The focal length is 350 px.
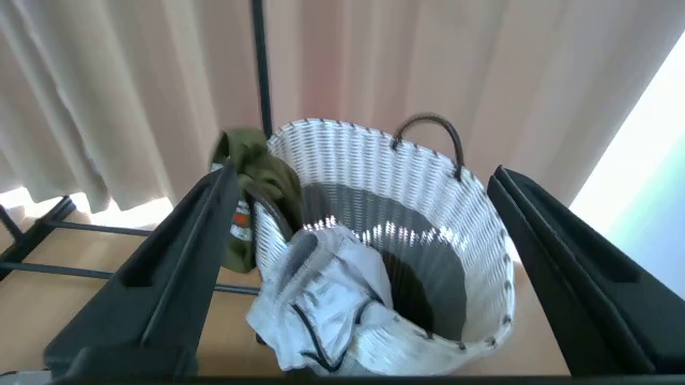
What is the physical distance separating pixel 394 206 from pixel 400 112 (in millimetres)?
303

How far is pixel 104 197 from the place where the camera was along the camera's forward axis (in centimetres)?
102.7

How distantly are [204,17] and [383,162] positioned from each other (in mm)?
493

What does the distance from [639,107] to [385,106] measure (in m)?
0.54

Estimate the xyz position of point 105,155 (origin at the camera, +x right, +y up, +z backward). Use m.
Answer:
(-0.621, 0.100, -0.909)

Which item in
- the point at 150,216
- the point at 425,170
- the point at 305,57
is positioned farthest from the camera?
the point at 150,216

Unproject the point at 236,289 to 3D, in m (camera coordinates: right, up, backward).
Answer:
(-0.257, -0.238, -0.856)

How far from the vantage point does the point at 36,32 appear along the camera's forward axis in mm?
700

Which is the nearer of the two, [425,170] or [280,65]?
[425,170]

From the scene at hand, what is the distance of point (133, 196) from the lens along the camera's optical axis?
3.318 feet

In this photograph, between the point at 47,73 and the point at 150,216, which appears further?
the point at 150,216

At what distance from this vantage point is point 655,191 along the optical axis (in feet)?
2.23

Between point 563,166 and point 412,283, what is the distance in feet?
1.73

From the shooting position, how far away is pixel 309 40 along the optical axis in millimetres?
764

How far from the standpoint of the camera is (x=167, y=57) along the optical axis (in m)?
0.76

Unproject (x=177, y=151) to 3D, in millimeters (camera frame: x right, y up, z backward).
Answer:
(-432, 111, -917)

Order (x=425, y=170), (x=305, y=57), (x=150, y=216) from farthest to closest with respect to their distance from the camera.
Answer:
(x=150, y=216)
(x=305, y=57)
(x=425, y=170)

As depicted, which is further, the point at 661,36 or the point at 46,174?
the point at 46,174

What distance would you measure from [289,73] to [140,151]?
0.47m

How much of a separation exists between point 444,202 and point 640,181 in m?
0.47

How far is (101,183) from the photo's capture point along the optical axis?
1.01 m

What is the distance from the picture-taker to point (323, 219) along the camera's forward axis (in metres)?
0.81

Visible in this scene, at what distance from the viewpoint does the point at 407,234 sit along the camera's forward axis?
700 millimetres
